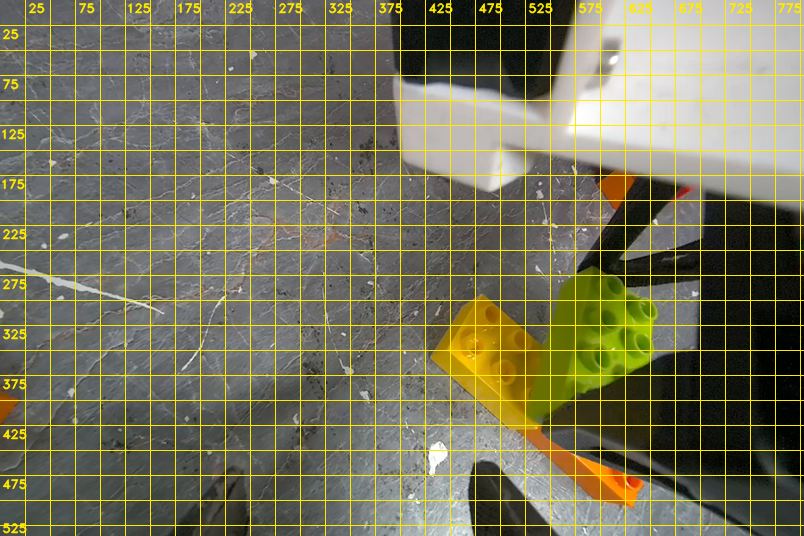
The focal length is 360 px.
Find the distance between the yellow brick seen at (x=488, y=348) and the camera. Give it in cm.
15.4 centimeters

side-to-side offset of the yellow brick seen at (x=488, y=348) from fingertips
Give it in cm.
5.4 centimeters right

